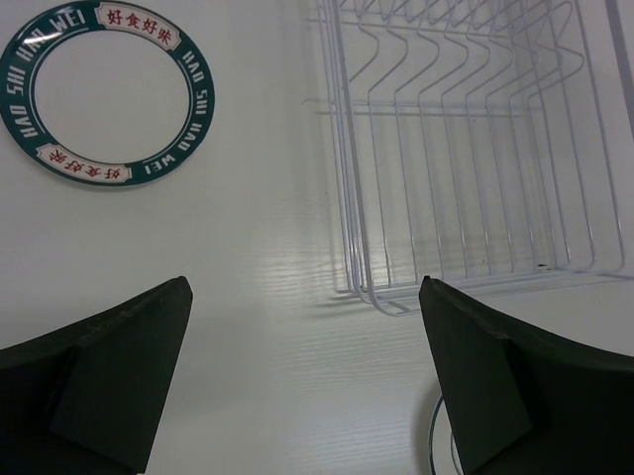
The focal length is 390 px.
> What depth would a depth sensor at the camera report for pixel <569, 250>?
around 0.468 m
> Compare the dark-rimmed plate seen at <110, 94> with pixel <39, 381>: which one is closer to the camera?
pixel <39, 381>
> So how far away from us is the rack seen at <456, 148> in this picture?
around 0.450 m
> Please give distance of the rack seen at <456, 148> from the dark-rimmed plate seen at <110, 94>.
around 0.367 m
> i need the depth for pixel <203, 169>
around 0.373 m
